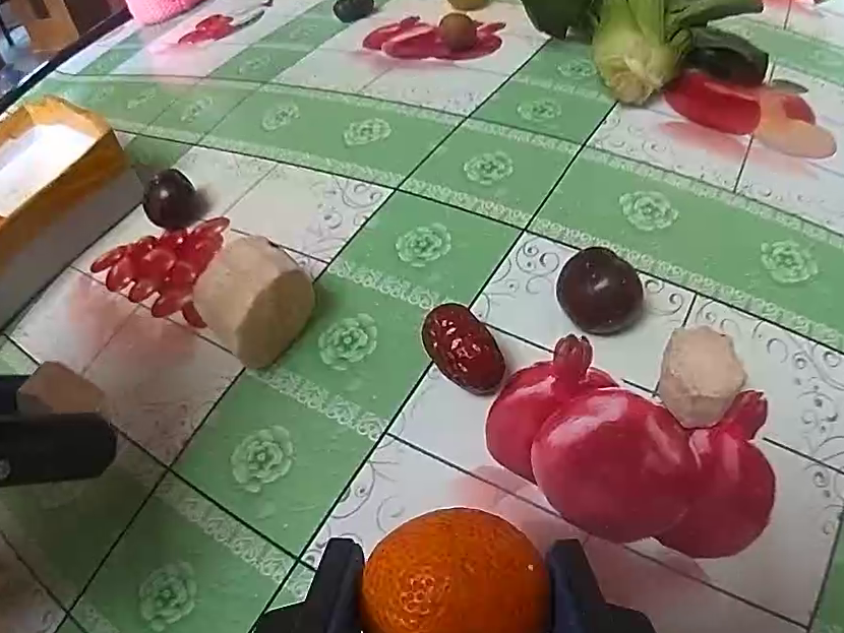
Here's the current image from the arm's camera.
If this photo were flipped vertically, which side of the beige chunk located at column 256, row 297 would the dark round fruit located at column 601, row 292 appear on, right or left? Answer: Right.
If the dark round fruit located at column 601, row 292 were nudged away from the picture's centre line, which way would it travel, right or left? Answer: Right.
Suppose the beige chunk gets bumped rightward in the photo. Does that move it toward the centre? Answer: Yes.
